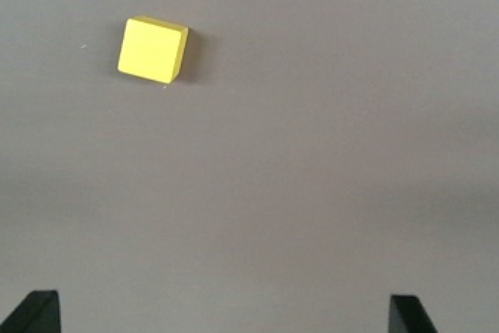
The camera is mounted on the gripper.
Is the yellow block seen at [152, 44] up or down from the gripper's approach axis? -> up
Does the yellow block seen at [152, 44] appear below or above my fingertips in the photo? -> above
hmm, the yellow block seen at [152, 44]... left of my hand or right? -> left
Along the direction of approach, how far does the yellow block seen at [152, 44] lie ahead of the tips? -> 34.9 centimeters
